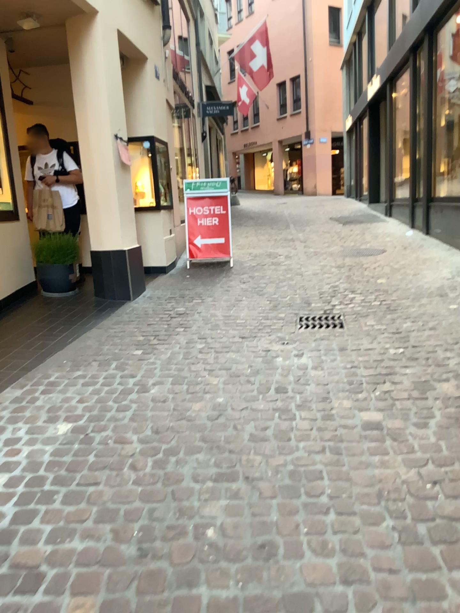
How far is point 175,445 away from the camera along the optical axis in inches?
93.9

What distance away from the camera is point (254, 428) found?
8.23 ft

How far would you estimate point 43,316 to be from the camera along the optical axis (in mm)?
4586

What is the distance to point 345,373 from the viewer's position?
10.2 feet

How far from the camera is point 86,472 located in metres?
2.20

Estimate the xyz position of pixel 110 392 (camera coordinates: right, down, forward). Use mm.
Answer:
(-706, 552, 2992)

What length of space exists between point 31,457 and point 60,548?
0.69m

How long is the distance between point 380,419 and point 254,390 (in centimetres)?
75

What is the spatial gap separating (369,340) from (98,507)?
233 cm

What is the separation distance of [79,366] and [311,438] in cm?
177

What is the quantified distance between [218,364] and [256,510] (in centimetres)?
154

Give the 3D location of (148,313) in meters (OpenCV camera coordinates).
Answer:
(-0.74, 0.13, 4.64)

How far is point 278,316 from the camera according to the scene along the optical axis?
174 inches

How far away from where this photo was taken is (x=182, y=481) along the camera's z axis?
6.90 ft

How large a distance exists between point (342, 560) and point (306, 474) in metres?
0.49

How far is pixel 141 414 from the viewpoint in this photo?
271cm

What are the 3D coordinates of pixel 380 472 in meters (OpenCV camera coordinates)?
(0.63, 0.72, 2.10)

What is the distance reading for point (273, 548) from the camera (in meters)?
1.71
